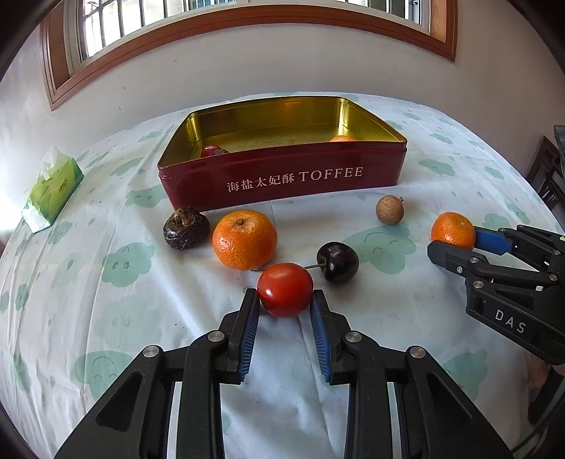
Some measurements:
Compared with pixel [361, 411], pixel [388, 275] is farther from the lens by 99 mm.
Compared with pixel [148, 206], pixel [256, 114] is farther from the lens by 87 mm.
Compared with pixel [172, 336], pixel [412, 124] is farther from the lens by 236 mm.
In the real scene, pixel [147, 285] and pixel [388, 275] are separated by 178 mm, point to point.
